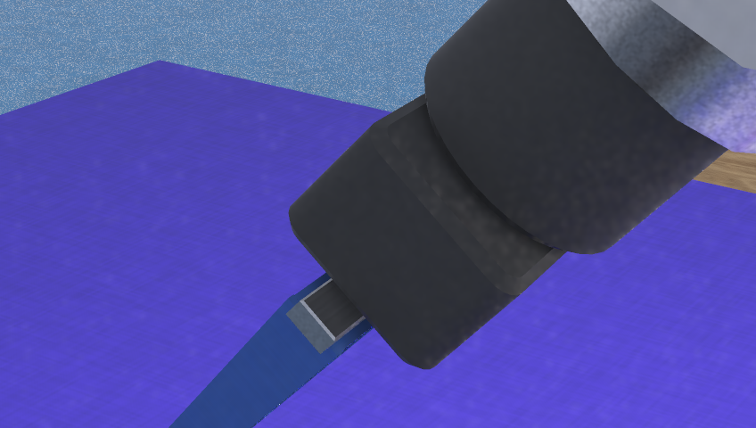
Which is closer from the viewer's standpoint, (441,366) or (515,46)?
(515,46)

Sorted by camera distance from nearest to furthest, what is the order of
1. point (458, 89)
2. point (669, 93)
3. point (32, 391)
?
point (669, 93) → point (458, 89) → point (32, 391)

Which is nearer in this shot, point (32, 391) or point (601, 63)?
point (601, 63)

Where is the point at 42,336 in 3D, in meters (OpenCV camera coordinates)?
(-0.219, 0.080, 1.122)

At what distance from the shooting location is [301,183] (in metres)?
1.41

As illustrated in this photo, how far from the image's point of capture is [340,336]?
368 millimetres

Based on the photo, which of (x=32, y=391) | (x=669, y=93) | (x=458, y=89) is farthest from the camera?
(x=32, y=391)

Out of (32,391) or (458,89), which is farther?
(32,391)

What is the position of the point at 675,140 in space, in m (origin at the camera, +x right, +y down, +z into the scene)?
(0.061, -0.015, 0.351)

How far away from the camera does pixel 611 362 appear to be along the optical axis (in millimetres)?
1112

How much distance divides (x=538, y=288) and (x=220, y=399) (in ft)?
2.74

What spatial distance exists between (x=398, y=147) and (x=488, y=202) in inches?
0.92

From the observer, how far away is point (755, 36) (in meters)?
0.31

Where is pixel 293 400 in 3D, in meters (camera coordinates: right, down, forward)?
(-0.051, 0.114, 1.049)

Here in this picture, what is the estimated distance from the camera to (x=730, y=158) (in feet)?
6.97

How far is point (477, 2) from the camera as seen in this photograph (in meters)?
5.36

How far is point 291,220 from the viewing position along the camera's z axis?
14.79 inches

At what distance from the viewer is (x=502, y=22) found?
36.1 cm

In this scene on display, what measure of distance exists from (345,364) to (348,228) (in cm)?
73.5

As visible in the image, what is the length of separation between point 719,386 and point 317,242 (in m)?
0.75

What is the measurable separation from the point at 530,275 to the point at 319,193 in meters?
0.05

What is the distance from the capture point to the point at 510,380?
3.556 feet

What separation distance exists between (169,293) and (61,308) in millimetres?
76
